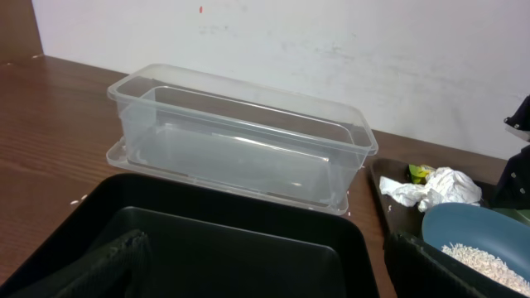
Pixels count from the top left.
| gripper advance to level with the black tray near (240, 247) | 13.6 centimeters |
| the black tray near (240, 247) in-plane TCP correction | left 2.7 centimeters; down 14.2 centimeters |
